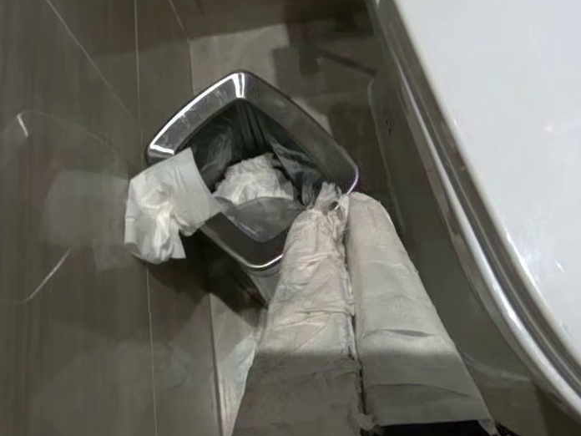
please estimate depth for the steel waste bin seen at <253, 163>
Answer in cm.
77.1 centimetres
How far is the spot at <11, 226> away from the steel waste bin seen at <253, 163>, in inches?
17.7 inches
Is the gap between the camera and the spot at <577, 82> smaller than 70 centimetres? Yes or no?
yes
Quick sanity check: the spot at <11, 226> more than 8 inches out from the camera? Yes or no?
yes
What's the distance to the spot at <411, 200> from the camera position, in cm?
81.3 centimetres
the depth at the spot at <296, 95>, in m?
1.009 metres
